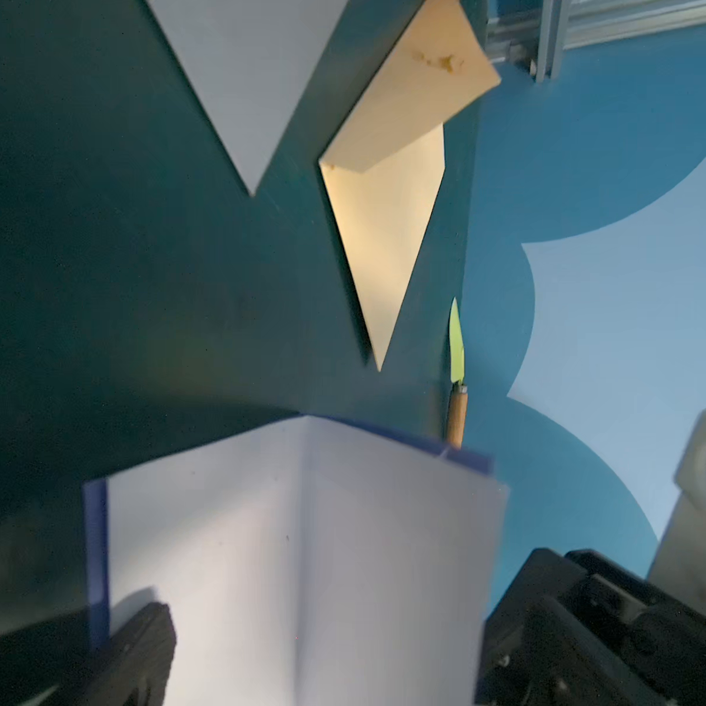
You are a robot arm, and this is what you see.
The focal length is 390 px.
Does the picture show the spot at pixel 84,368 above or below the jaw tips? above
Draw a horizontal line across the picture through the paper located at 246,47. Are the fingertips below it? yes
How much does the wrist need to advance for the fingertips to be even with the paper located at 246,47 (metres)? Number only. 0.062
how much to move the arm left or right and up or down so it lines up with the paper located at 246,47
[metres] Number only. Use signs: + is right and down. [-0.026, -0.113]
